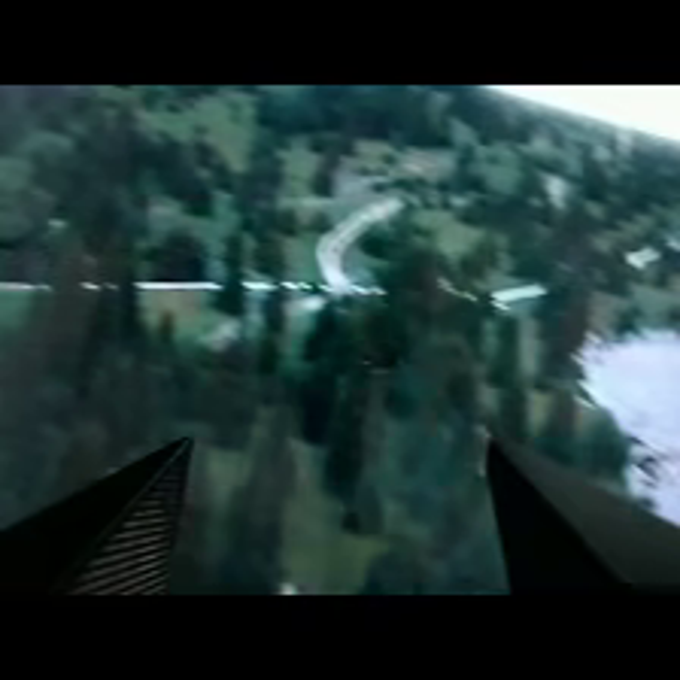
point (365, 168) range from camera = 37.6 centimeters
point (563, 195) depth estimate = 38.4 centimeters
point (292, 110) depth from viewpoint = 37.6 centimeters
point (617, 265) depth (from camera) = 38.1 centimeters
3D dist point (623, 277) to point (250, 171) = 20.1 centimeters
